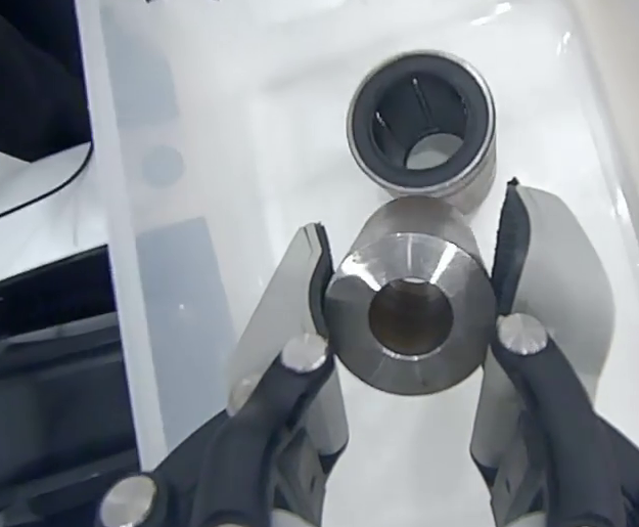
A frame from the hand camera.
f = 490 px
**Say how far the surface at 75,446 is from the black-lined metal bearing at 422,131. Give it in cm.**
Somewhere around 59.3 cm.

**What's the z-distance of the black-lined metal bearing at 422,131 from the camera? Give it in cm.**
Close to 20.0 cm.

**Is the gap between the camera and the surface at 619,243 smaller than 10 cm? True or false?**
false

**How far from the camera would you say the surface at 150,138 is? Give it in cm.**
Estimated at 18.1 cm.

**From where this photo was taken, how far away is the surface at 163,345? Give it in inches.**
About 6.5 in from the camera.

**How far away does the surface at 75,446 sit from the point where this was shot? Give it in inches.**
Maybe 24.7 in.

